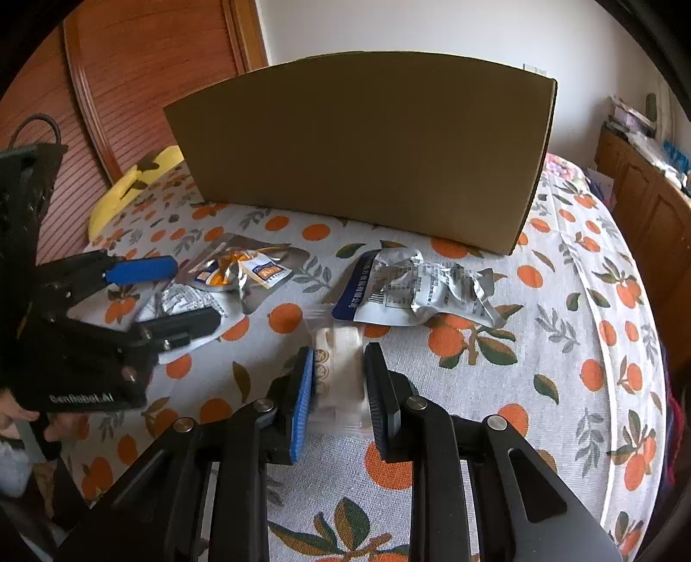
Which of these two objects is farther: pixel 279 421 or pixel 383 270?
pixel 383 270

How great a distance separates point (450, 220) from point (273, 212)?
0.146m

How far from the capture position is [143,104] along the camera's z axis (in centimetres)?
51.1

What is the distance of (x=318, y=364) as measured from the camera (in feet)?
0.363

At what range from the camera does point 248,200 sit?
0.230 m

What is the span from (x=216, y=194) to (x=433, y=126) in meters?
0.219

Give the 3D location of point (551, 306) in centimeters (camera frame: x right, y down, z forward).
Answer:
(13.4, 1.3, 12.7)

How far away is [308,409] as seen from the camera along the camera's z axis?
0.094 metres

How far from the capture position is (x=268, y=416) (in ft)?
0.237

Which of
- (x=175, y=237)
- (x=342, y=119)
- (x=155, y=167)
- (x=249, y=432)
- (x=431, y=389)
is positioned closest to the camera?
(x=249, y=432)

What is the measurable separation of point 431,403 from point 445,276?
7.1cm

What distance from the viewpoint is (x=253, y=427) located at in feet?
0.218

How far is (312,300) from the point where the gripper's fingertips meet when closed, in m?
0.041

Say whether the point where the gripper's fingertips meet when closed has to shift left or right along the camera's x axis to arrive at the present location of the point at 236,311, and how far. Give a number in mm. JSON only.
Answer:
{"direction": "left", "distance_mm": 64}

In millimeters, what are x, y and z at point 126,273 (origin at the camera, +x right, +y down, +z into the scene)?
(-154, -10, 149)

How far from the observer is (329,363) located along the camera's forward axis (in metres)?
0.111

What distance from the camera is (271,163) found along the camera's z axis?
0.598 ft

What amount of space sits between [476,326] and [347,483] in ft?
0.333

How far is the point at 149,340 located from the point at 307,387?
0.257 feet

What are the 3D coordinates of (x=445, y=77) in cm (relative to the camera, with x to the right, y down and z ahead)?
(5.2, -10.0, 9.0)

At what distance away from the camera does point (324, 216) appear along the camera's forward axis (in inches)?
8.17

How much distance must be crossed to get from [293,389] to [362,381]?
3.3 centimetres

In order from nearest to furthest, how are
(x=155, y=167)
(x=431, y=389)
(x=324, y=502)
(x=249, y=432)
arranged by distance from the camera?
1. (x=249, y=432)
2. (x=324, y=502)
3. (x=431, y=389)
4. (x=155, y=167)

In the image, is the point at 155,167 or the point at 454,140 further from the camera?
the point at 155,167

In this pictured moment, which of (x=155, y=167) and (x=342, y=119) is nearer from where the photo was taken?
(x=342, y=119)

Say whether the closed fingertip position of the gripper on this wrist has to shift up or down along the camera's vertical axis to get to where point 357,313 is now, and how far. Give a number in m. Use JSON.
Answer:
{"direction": "up", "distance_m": 0.023}

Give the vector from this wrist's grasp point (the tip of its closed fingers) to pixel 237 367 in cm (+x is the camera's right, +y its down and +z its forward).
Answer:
(-5.5, 0.7, 0.3)
